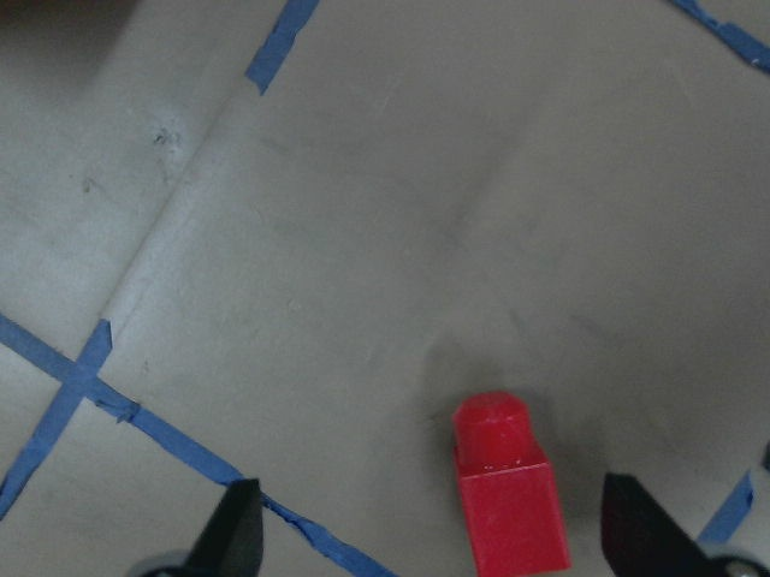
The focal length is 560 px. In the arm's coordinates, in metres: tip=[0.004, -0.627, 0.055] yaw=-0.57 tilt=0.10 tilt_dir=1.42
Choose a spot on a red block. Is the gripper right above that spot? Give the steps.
Red block: at (514, 522)
Going straight down, the gripper lands at: (424, 435)
Gap right in the image ≈ 0.028 m
Gap up in the image ≈ -0.020 m
Image right, in the arm's axes = (cos(yaw), sin(yaw)) = (cos(-0.57), sin(-0.57)) = (0.842, -0.540)
Image up, in the arm's axes = (-sin(yaw), cos(yaw)) = (0.540, 0.842)
Move = gap right · image right + gap up · image up = 0.028 · (0.842, -0.540) + (-0.020) · (0.540, 0.842) = (0.013, -0.032) m
Goal = tip + move = (0.004, -0.627) + (0.013, -0.032) = (0.017, -0.659) m
Length of the move = √(0.013² + (-0.032)²) = 0.035 m
Lined up (within 0.02 m)? 0.035 ≥ 0.02, so no
